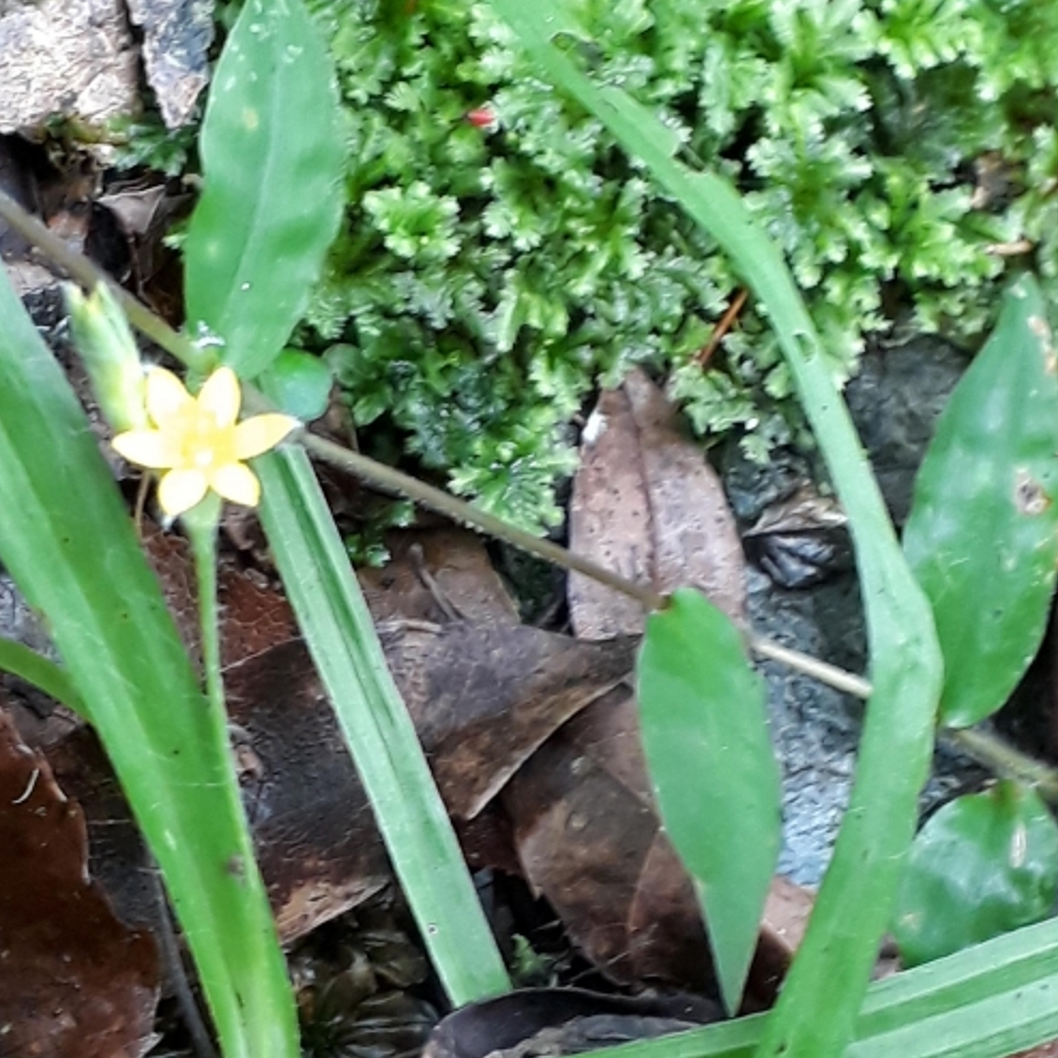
Work out how far the grass blade at [878, 554] is from the camera's viewpoint. 20.8cm.
the camera and the broad oval green leaf at [267, 174] less than 10cm apart? Answer yes or no. No.
How far apart, point to point, are pixel [988, 16] and the yellow flower at [200, 441]? Somewhere around 12.2cm.
From this vantage point, how far off is the yellow flower? It's about 19.3cm away.
camera to pixel [217, 906] distance pls 21.1cm or so.
What's the camera depth reading for pixel [973, 672]? 23.0cm from the camera.
